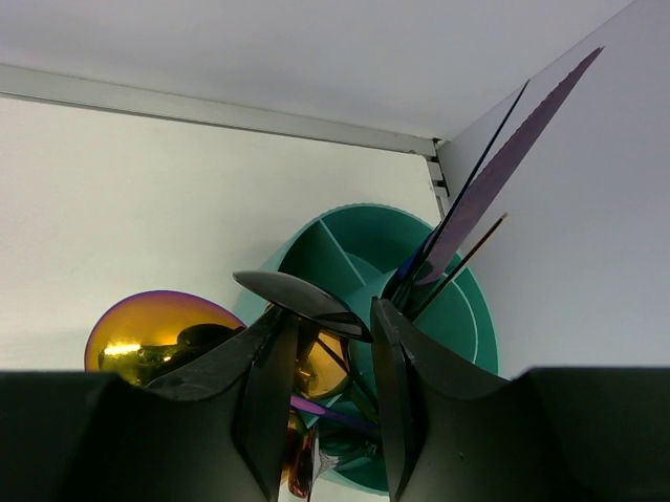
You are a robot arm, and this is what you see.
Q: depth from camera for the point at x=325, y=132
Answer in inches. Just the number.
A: 14.6
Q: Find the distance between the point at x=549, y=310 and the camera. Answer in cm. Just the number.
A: 36.3
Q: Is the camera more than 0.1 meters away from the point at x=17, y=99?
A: yes
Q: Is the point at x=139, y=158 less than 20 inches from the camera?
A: yes
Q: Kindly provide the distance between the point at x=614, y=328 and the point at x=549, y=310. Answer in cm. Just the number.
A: 5.3
